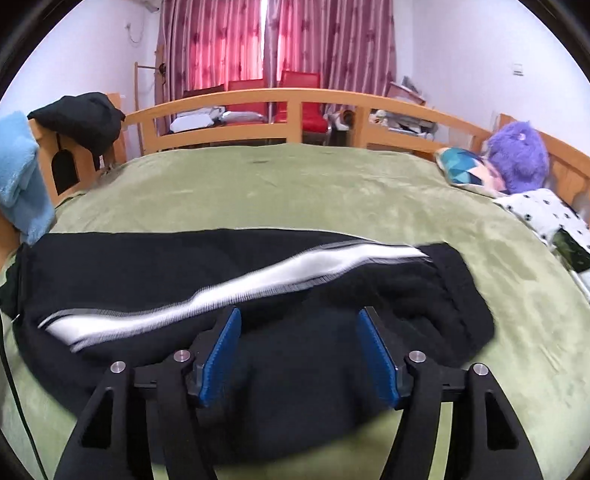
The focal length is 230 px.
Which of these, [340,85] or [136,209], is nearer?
[136,209]

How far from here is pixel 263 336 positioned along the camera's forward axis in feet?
0.65

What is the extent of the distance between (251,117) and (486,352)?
1.83 metres

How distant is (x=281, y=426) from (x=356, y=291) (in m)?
0.15

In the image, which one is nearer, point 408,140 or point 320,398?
point 320,398

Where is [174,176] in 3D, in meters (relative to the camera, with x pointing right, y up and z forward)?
(-0.382, 0.204, 0.648)

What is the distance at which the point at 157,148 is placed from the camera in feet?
2.86

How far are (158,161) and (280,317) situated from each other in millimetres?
884

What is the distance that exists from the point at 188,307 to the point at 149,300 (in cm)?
11.0

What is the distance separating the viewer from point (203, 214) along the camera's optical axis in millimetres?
443

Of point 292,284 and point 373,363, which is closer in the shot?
point 373,363

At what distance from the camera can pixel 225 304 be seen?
0.19 meters

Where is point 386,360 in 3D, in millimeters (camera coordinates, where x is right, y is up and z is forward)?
(33, -43, 71)

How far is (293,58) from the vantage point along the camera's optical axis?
166.6cm

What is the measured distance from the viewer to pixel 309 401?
5.47 inches

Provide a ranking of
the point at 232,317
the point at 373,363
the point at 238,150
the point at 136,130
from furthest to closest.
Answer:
the point at 136,130
the point at 238,150
the point at 232,317
the point at 373,363

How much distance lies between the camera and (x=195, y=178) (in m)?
0.62

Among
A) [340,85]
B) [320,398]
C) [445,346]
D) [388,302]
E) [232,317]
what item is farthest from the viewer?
[340,85]

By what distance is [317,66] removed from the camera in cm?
171.7

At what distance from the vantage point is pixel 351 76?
1.80 meters

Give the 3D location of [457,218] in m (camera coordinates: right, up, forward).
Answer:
(0.391, 0.057, 0.461)

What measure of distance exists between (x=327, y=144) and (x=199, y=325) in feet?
5.41

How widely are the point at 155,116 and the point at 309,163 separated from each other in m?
0.73
